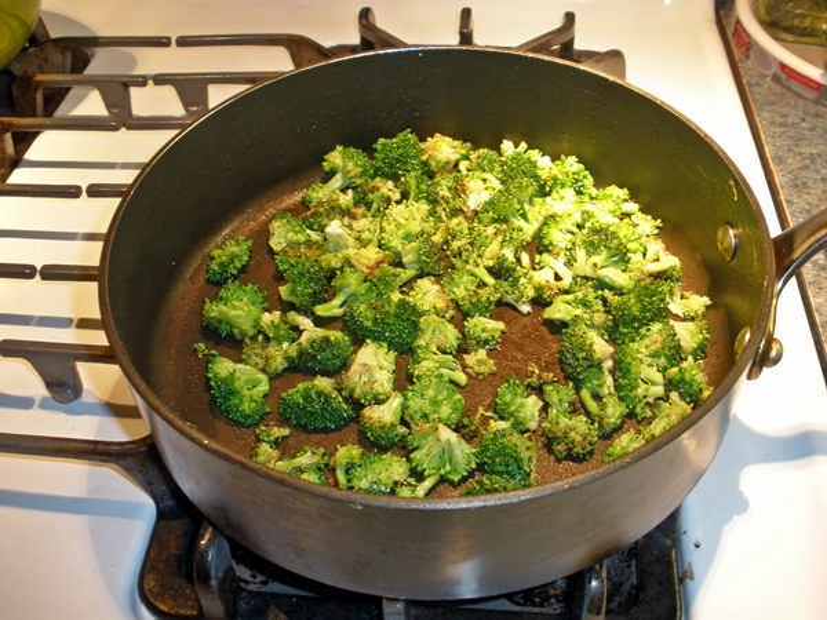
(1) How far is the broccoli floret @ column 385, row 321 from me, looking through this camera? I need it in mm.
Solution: The depth is 522 millimeters.
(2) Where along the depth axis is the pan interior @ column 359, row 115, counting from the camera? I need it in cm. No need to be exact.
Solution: The pan interior @ column 359, row 115 sits about 60 centimeters away.
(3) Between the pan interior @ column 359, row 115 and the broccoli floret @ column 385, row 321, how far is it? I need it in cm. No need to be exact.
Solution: Approximately 13 centimeters.
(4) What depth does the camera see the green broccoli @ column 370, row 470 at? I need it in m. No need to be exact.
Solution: The green broccoli @ column 370, row 470 sits about 0.48 meters away.
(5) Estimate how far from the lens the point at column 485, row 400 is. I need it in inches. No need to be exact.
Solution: 20 inches or so.
